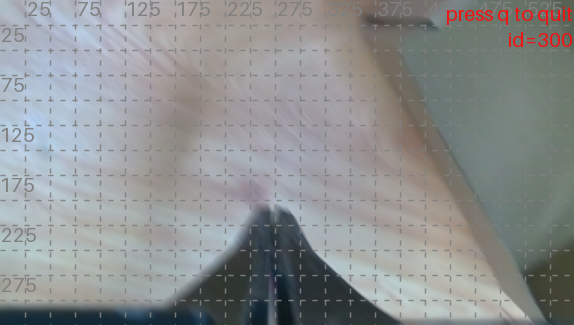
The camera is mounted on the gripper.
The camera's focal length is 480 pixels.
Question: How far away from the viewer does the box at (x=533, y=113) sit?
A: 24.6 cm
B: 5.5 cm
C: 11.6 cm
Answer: A

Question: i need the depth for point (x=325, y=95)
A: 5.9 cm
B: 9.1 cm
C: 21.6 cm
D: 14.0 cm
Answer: C

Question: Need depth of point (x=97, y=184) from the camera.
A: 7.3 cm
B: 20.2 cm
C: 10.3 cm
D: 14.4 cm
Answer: B

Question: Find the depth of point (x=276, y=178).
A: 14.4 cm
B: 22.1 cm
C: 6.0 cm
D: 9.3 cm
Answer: B

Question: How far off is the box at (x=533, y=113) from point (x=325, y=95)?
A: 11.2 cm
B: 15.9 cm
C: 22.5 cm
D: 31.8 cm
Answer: A

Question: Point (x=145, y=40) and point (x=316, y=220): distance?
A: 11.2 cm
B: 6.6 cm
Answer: A

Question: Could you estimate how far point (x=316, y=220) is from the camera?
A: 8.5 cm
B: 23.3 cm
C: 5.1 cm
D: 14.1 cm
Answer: B

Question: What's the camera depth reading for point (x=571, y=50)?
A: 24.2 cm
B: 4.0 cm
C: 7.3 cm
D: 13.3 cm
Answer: A

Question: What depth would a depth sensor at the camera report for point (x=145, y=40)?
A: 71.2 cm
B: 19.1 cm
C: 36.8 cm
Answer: B

